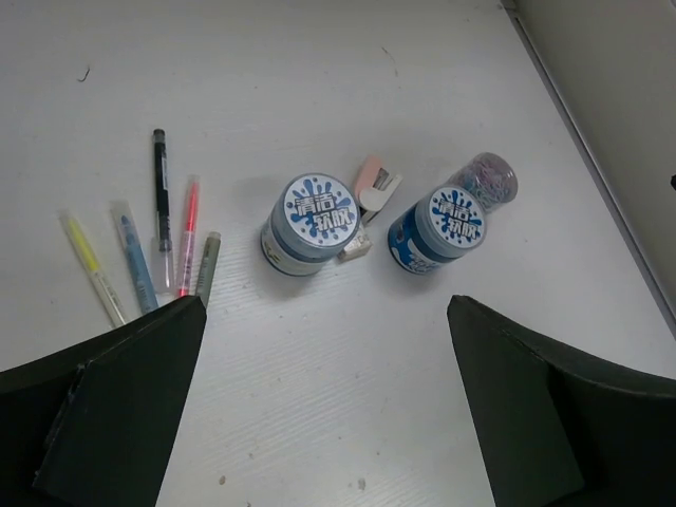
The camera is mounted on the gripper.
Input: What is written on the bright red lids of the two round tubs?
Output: The lids of the two tubs aren't red; they are white and blue with Chinese characters on them.
Input: find the forward offset of the spot @ 375,185 from the fingertips along the tool axis
Spell it out.
Output: Twenty-two centimetres
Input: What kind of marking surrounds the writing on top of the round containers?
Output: A blue splash pattern
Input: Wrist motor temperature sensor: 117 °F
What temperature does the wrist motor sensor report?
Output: The wrist motor sensor reports 117 °F.
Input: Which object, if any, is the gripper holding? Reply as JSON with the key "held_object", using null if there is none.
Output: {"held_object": null}
